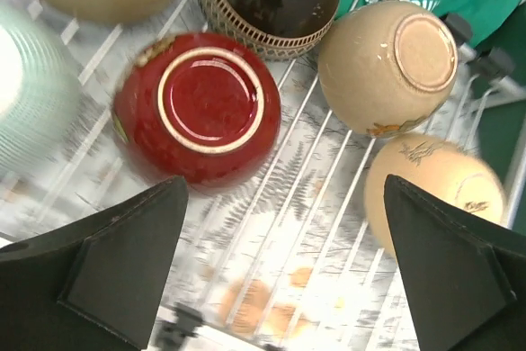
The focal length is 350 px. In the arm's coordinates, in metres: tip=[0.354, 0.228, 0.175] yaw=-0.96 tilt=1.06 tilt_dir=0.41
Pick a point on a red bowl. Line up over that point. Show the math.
Red bowl: at (196, 105)
Going straight down, the gripper lands at: (241, 187)
Offset right in the image ~ -0.033 m
Offset up in the image ~ 0.044 m
Image right, in the arm's axes = (cos(yaw), sin(yaw)) = (cos(-0.96), sin(-0.96)) = (0.574, -0.819)
Image up, in the arm's axes = (-sin(yaw), cos(yaw)) = (0.819, 0.574)
Move = offset right * image right + offset up * image up = -0.033 * (0.574, -0.819) + 0.044 * (0.819, 0.574) = (0.017, 0.052) m
New position = tip + move = (0.354, 0.228) + (0.017, 0.052) = (0.371, 0.280) m
Length of the move = sqrt(0.017**2 + 0.052**2) = 0.055 m
Lined up already (within 0.02 m)? 0.055 >= 0.02, so no
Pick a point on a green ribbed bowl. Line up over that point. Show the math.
Green ribbed bowl: at (39, 81)
Going straight down, the gripper lands at: (241, 187)
Offset right in the image ~ -0.116 m
Offset up in the image ~ 0.057 m
Image right, in the arm's axes = (cos(yaw), sin(yaw)) = (cos(-0.96), sin(-0.96)) = (0.574, -0.819)
Image up, in the arm's axes = (-sin(yaw), cos(yaw)) = (0.819, 0.574)
Move = offset right * image right + offset up * image up = -0.116 * (0.574, -0.819) + 0.057 * (0.819, 0.574) = (-0.020, 0.128) m
New position = tip + move = (0.354, 0.228) + (-0.020, 0.128) = (0.334, 0.356) m
Length of the move = sqrt((-0.020)**2 + 0.128**2) = 0.130 m
Lined up already (within 0.02 m)? 0.130 >= 0.02, so no
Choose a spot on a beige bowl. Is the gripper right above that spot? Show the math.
Beige bowl: at (388, 58)
Going straight down, the gripper lands at: (241, 187)
Offset right in the image ~ 0.094 m
Offset up in the image ~ 0.088 m
Image right, in the arm's axes = (cos(yaw), sin(yaw)) = (cos(-0.96), sin(-0.96)) = (0.574, -0.819)
Image up, in the arm's axes = (-sin(yaw), cos(yaw)) = (0.819, 0.574)
Move = offset right * image right + offset up * image up = 0.094 * (0.574, -0.819) + 0.088 * (0.819, 0.574) = (0.126, -0.026) m
New position = tip + move = (0.354, 0.228) + (0.126, -0.026) = (0.480, 0.202) m
Length of the move = sqrt(0.126**2 + (-0.026)**2) = 0.129 m
Lined up (within 0.02 m)? 0.129 >= 0.02, so no
